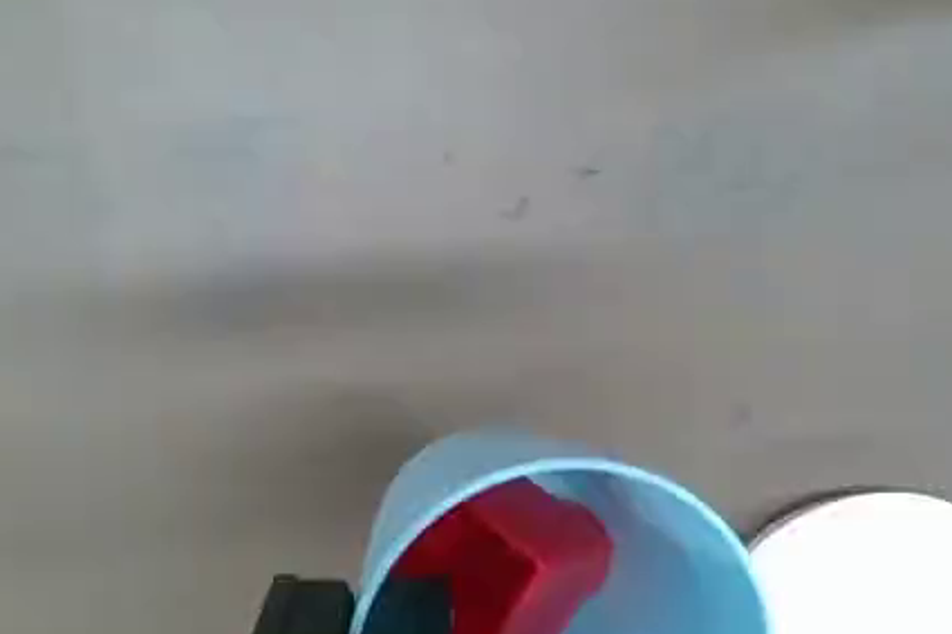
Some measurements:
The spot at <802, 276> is 0.000 m above the table.
